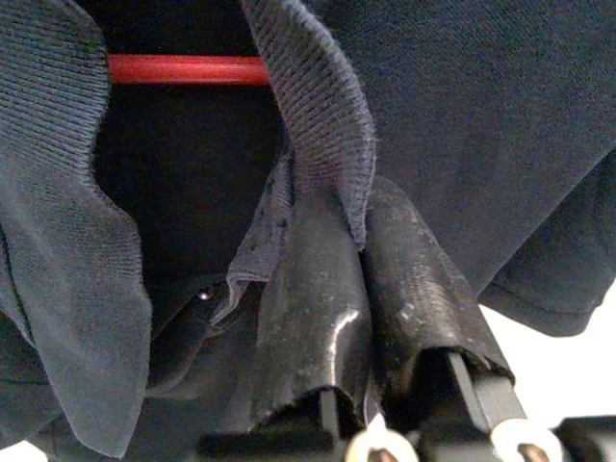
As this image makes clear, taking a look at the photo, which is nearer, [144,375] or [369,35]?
[369,35]

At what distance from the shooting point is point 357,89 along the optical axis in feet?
0.221

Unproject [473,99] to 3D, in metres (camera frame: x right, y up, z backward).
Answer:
(0.042, 0.033, -0.100)

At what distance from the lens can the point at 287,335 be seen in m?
0.055

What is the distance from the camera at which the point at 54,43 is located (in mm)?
76

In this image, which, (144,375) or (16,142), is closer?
(16,142)

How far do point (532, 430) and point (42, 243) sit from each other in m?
0.120

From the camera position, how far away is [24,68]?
7.8cm

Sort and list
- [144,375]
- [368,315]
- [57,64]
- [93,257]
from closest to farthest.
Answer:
1. [368,315]
2. [57,64]
3. [93,257]
4. [144,375]

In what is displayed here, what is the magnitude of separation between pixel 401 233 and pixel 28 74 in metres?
0.080

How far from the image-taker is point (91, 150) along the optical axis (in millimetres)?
86

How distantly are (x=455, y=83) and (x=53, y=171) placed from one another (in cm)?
9.7

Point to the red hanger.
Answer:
(188,69)

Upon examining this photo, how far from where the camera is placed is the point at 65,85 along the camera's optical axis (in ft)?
0.260

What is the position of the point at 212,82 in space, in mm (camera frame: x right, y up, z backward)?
(-25, 37, -100)

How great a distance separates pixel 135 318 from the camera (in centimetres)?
12.2

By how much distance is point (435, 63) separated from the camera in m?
0.091
